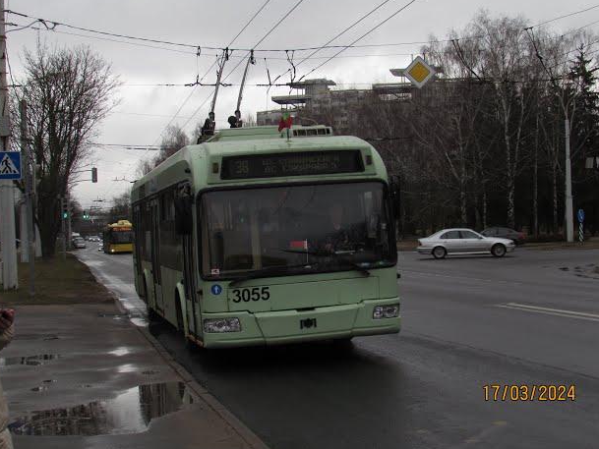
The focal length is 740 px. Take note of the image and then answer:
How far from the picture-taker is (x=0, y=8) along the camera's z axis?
18.9 metres

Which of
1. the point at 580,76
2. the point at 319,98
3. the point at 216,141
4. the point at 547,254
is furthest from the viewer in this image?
the point at 319,98

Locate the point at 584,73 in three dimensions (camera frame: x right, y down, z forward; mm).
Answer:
(21782, -11567, 56092)

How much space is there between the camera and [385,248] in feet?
29.7

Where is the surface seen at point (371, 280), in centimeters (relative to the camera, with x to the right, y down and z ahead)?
(87, 68, 894)

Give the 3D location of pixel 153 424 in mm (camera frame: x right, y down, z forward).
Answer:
(-1267, 1747, 6414)

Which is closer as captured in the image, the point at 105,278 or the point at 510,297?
the point at 510,297

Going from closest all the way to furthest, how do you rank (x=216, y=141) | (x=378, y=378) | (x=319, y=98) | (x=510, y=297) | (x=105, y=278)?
(x=378, y=378) < (x=216, y=141) < (x=510, y=297) < (x=105, y=278) < (x=319, y=98)

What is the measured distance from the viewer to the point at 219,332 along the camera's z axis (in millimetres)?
8537

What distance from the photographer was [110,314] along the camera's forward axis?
1592 centimetres

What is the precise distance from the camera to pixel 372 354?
991cm

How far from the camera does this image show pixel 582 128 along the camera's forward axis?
58.5 m

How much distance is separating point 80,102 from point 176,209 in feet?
104

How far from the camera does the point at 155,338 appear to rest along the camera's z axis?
12.7 m

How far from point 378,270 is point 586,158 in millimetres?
49337

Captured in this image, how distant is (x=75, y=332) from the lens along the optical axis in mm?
12728

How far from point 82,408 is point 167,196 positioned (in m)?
4.91

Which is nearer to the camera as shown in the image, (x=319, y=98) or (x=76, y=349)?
(x=76, y=349)

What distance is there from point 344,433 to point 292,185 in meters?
3.71

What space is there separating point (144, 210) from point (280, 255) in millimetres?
6523

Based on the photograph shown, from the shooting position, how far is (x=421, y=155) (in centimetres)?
5852

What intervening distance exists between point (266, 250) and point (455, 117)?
150ft

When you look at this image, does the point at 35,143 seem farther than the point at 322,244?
Yes
